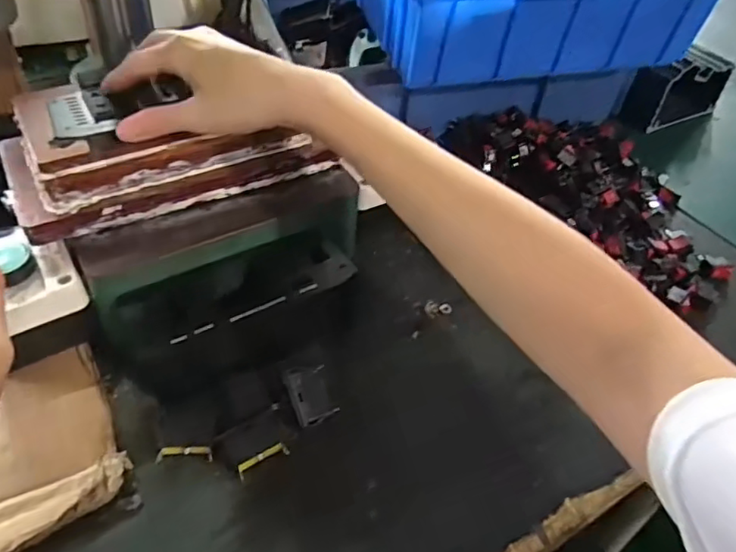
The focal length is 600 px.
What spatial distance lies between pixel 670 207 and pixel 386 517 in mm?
379

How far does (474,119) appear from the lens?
562 millimetres

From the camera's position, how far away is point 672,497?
25.1 centimetres

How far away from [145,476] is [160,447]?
1.6 cm

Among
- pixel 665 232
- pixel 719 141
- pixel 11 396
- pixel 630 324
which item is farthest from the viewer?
pixel 719 141

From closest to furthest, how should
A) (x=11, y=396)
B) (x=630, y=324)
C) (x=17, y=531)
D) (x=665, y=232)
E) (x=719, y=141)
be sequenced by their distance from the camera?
(x=630, y=324)
(x=17, y=531)
(x=11, y=396)
(x=665, y=232)
(x=719, y=141)

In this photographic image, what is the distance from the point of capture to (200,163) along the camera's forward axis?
1.303 ft

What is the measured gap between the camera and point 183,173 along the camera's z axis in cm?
39.2

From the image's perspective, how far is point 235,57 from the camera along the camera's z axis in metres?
0.329

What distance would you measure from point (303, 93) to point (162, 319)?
0.540 ft

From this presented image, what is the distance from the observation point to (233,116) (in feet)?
1.107

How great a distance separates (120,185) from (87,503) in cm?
18.4

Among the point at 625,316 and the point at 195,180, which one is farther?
the point at 195,180

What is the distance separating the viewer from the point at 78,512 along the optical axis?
320 mm

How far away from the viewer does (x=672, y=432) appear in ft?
0.818

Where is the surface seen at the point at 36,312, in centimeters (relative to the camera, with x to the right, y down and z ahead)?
(-19.5, 2.1, 35.2)

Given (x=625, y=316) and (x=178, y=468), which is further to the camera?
(x=178, y=468)

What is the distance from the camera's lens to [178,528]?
32.3 centimetres

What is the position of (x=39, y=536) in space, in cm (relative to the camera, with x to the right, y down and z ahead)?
(-16.7, 13.2, 31.3)

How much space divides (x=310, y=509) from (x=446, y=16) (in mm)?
341

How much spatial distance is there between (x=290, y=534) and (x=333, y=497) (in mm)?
29

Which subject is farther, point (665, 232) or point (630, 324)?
point (665, 232)

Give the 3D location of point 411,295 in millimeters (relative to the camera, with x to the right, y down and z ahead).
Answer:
(32, 14, 448)
